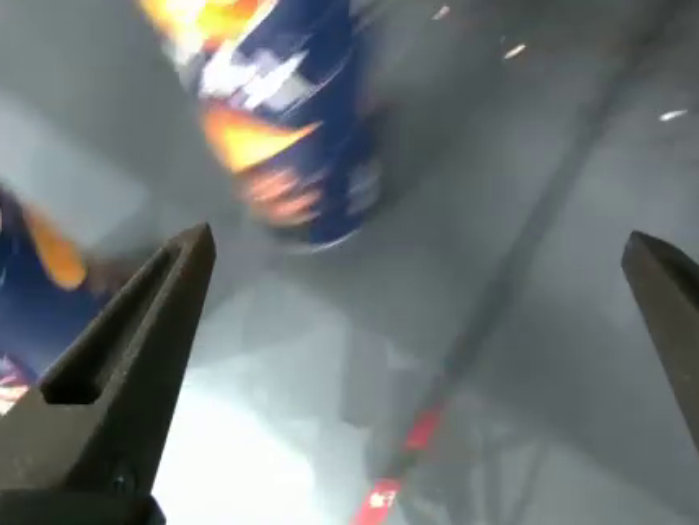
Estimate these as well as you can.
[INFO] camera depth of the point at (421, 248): 26.4 centimeters
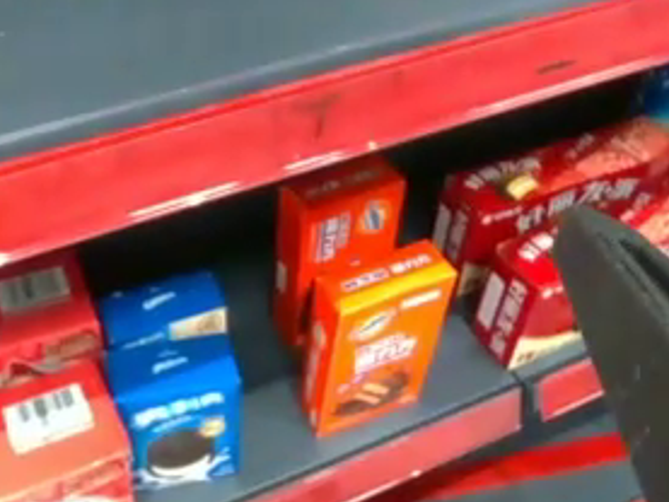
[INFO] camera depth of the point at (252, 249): 84.5 centimeters
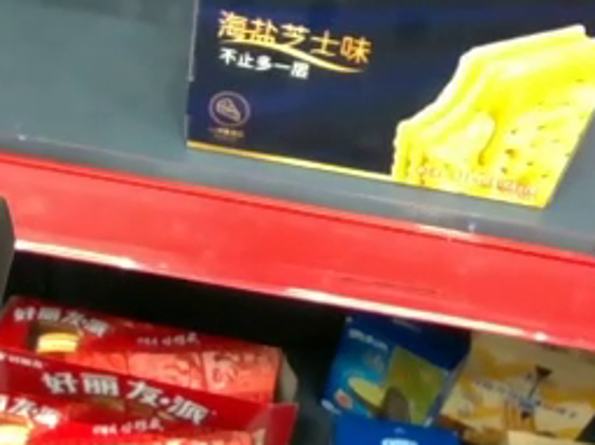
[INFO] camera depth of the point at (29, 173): 27.5 centimeters
